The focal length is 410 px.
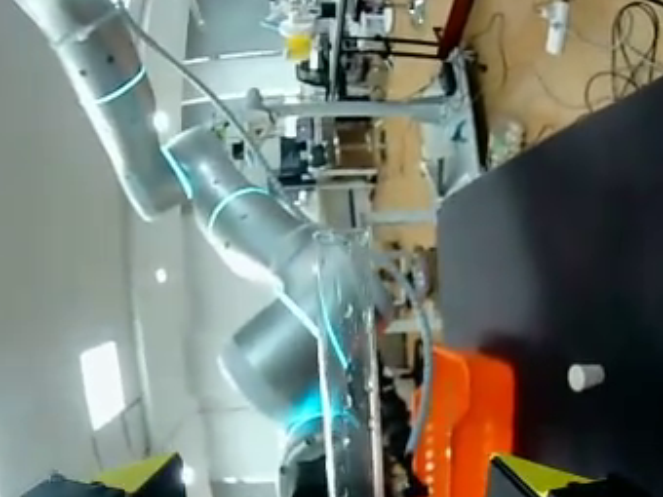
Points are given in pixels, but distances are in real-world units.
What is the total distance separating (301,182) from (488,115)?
3275 millimetres

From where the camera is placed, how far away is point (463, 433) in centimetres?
40.2

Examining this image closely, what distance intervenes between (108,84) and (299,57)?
15.620 ft

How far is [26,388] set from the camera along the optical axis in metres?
1.801

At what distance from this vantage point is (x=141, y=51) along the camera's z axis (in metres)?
3.662

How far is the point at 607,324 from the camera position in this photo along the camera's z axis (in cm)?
27.9

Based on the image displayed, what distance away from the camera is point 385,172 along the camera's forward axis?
176.42 inches

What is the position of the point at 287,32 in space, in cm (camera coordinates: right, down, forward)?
(-43.5, -221.3, 378.3)

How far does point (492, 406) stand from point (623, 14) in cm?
129.7

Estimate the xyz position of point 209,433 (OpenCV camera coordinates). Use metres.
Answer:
(-1.659, 2.453, 5.007)

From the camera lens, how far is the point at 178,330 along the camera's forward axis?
4725 mm

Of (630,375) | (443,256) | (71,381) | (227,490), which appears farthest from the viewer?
(227,490)

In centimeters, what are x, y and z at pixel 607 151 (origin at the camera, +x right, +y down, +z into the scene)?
(21.8, -8.7, 27.4)

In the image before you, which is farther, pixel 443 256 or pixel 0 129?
pixel 0 129

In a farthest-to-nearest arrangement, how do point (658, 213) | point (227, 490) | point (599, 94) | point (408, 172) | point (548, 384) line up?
point (227, 490), point (408, 172), point (599, 94), point (548, 384), point (658, 213)

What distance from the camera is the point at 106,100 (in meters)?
0.447

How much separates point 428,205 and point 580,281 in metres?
2.826

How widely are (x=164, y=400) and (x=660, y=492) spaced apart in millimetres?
4448

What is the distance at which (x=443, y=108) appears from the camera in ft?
7.466

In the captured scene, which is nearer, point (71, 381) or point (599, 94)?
point (599, 94)

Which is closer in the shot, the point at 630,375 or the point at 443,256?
the point at 630,375

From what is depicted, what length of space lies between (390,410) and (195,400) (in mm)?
3671

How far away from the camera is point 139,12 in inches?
144.35
